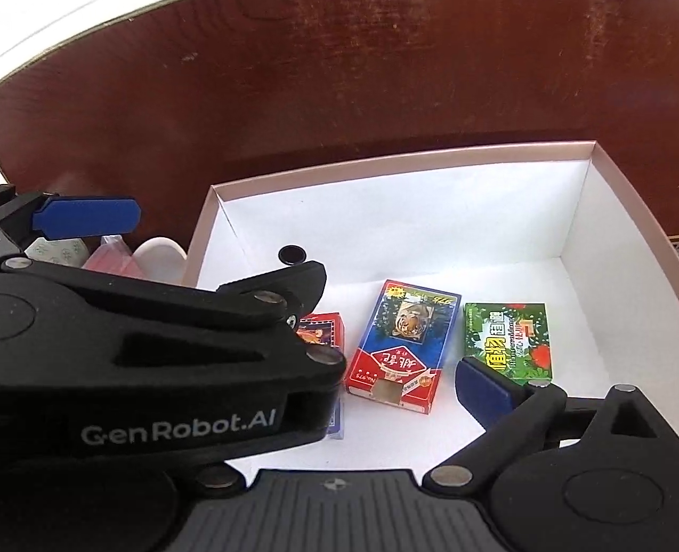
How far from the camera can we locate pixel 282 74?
0.671 feet

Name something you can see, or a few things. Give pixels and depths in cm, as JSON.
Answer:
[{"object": "blue tiger pack", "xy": [402, 346], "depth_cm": 26.5}, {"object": "green pack", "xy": [508, 338], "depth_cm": 25.0}, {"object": "white box", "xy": [607, 218], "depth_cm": 21.7}]

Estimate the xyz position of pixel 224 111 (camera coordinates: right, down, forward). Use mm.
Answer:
(-70, -99, 221)

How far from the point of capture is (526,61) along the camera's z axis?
0.19 metres

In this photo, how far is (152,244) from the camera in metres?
0.29

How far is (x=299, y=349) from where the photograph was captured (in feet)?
0.24

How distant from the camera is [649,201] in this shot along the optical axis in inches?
10.12

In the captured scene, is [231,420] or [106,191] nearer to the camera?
[231,420]

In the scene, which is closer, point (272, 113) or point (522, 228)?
point (272, 113)

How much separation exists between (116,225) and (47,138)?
0.14 m

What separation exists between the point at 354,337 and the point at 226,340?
21.8 cm

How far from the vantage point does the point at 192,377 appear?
0.06m

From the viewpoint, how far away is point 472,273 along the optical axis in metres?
0.31

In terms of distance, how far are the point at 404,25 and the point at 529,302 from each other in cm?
21.7

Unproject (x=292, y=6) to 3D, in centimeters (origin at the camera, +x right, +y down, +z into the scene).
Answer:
(-2.4, -14.1, 17.4)

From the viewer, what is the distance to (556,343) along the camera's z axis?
0.852ft

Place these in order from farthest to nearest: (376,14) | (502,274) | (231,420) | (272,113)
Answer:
1. (502,274)
2. (272,113)
3. (376,14)
4. (231,420)

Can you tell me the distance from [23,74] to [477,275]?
1.231 feet
